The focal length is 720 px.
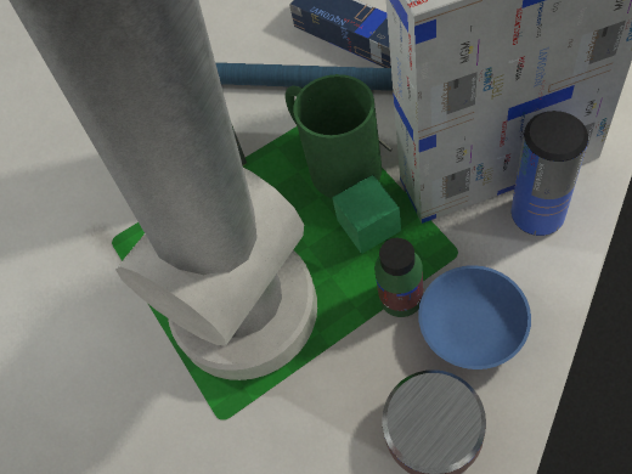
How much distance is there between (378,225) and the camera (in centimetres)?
67.9

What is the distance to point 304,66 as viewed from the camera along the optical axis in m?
0.81

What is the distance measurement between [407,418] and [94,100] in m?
0.37

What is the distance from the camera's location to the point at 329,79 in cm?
68.8

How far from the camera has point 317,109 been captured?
0.72 meters

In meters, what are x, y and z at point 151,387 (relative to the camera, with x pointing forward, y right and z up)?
(0.672, -0.150, -0.137)

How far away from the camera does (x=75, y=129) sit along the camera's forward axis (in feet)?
2.76

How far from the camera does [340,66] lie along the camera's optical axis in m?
0.83

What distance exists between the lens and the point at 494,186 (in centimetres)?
69.9

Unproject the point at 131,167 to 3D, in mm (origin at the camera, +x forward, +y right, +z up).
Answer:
(399, -100, 38)

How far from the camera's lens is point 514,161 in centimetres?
67.1

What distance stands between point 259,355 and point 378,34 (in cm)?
39.0

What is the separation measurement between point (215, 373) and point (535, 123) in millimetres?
357

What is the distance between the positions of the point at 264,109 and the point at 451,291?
1.018 ft

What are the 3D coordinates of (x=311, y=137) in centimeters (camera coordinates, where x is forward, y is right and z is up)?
(66.0, -0.4, 9.2)

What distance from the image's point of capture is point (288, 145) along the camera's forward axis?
78.6 centimetres
